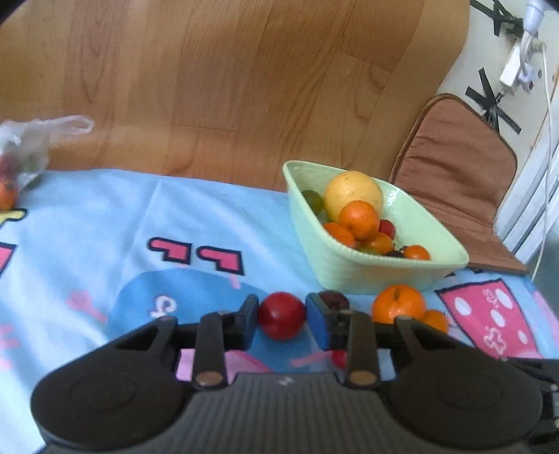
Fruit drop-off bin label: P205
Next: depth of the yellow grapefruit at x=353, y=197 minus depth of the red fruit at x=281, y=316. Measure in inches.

~4.1 in

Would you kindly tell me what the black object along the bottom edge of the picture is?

A two-fingered gripper

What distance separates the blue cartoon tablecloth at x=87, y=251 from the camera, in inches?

~6.3 in

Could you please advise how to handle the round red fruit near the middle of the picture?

Hold it gently with light, even pressure so that it isn't squashed and doesn't roll away.

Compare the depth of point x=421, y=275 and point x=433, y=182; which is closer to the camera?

point x=421, y=275

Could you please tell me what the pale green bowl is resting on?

The pale green bowl is resting on a light blue printed cloth.

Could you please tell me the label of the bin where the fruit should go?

P205

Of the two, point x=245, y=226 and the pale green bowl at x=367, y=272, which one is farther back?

point x=245, y=226

